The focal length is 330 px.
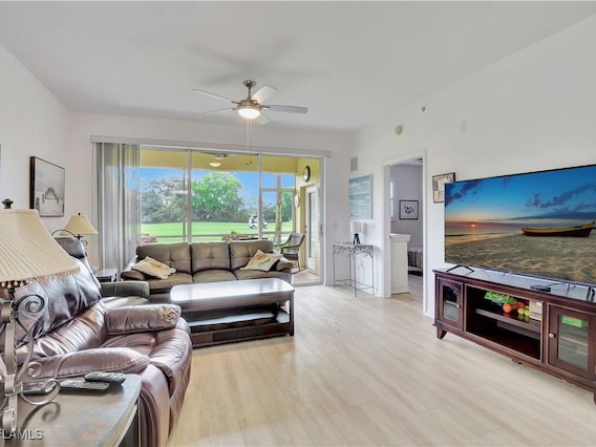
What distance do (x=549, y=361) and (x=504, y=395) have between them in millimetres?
425

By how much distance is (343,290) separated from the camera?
5.65m

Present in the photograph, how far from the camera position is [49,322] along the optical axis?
1.85 m

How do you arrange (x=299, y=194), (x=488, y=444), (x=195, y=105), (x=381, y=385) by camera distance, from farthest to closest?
(x=299, y=194) > (x=195, y=105) > (x=381, y=385) > (x=488, y=444)

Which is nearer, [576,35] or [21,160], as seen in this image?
[576,35]

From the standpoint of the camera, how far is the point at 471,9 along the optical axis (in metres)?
2.35

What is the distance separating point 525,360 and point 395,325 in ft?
4.74

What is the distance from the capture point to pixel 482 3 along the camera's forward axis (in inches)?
89.8

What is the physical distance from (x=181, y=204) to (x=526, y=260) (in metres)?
4.73

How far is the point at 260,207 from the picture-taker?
19.7 feet

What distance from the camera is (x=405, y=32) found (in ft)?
8.63

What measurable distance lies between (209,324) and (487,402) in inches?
96.1

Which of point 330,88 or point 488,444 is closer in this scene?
point 488,444

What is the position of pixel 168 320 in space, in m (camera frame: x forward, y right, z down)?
(2.38, -0.93, 0.70)

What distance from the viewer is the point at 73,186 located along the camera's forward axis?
4.76 metres

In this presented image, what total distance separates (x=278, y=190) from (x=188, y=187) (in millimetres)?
1645

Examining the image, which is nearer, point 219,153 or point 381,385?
point 381,385

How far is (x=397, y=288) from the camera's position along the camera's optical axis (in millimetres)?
5389

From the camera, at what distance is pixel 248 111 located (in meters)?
3.40

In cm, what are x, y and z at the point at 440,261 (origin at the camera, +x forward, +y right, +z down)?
(392, 172, 46)

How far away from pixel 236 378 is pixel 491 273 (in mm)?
2525

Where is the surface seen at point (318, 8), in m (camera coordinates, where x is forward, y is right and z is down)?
(2.35, 0.15, -1.54)

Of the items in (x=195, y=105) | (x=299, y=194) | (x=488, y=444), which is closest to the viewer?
(x=488, y=444)
